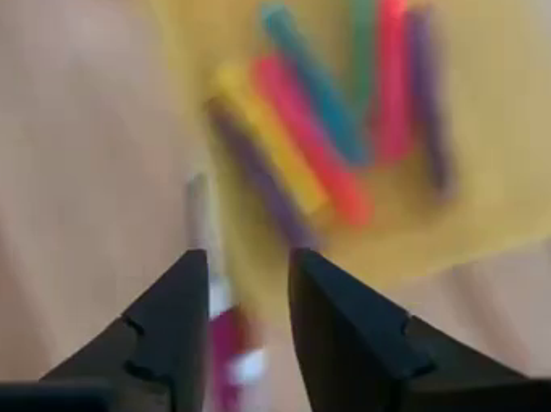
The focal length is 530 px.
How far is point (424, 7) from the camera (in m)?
0.236
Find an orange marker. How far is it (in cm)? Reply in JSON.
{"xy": [275, 83], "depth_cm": 23.9}
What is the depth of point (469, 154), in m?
0.229
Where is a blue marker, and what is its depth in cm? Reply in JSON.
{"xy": [314, 76], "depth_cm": 23.7}
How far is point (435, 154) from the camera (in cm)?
22.6
